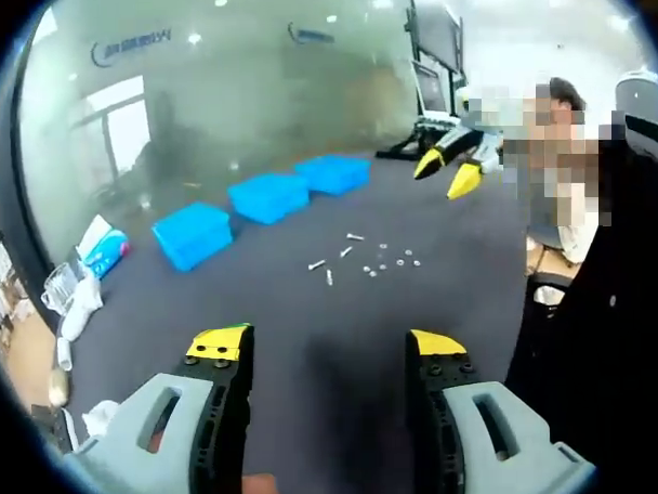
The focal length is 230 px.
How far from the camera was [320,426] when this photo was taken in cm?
13.1

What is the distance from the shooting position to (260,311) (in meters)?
0.239

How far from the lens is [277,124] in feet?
2.136

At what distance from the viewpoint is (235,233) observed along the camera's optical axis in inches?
16.04

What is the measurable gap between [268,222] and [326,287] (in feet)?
0.695

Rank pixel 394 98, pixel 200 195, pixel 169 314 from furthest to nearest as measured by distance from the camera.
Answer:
pixel 394 98
pixel 200 195
pixel 169 314

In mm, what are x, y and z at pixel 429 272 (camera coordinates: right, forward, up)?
(122, 260, -32)

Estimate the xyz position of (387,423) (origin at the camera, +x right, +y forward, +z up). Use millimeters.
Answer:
(42, 127, -129)

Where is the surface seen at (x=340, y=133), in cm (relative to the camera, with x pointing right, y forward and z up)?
(4.6, 85.6, 46.0)

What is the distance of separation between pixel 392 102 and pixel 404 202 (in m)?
0.920

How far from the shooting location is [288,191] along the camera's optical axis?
426mm

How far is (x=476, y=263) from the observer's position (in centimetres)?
25.8

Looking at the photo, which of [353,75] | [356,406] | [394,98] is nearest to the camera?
[356,406]

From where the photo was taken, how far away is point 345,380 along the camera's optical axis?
164 millimetres

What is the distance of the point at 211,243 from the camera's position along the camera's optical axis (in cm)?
34.1

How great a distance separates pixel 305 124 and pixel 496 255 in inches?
28.34

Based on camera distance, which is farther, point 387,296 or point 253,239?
point 253,239

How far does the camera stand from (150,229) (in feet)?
1.575

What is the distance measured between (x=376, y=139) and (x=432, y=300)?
1008mm

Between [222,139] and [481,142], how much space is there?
617 millimetres

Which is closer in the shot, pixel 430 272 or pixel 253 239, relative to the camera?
pixel 430 272

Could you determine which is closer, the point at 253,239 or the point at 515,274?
the point at 515,274

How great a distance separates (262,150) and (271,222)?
0.357 metres
